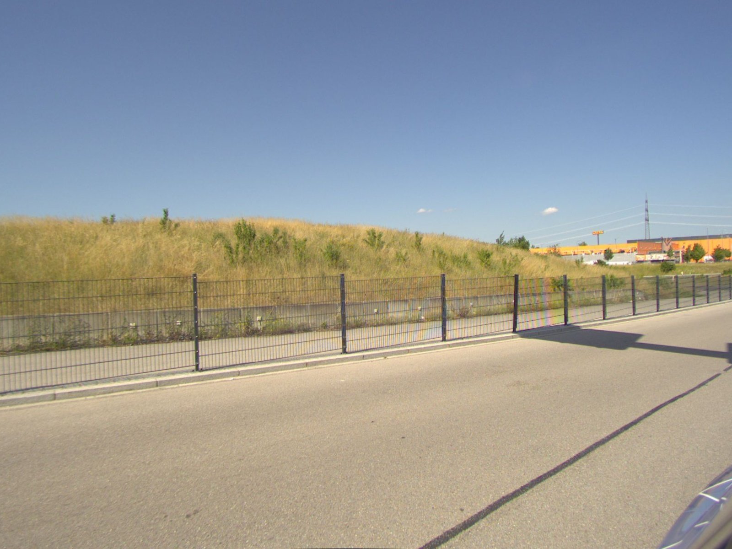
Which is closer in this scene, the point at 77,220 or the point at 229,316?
the point at 229,316

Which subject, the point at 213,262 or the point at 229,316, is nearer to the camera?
the point at 229,316

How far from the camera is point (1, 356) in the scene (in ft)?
27.2

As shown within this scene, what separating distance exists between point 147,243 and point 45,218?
5045 millimetres

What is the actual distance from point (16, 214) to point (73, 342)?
13572 mm

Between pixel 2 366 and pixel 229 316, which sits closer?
pixel 2 366

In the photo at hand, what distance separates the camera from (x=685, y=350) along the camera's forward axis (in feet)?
29.3

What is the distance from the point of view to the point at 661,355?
8371 mm

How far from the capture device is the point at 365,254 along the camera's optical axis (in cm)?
2430

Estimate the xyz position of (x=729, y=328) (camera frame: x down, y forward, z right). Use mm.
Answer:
(1398, 12713, 9850)

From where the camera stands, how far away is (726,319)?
15099 millimetres

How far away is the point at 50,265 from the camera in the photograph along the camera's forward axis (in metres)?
14.2

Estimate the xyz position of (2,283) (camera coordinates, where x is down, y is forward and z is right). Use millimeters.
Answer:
(262, 12684, -10469)

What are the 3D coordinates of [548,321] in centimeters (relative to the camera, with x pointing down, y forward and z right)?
(140, 1419, 560)

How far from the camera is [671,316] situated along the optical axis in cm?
1602

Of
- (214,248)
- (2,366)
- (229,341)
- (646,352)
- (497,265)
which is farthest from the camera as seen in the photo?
(497,265)

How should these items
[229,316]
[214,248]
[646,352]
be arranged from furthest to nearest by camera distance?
[214,248], [229,316], [646,352]

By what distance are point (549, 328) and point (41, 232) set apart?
17.1 metres

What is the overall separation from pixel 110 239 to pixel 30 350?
10028 mm

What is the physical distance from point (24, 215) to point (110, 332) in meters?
13.9

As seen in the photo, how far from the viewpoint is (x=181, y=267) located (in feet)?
50.4

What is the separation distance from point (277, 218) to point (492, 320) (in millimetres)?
17975

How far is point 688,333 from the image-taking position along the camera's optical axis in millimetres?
11461
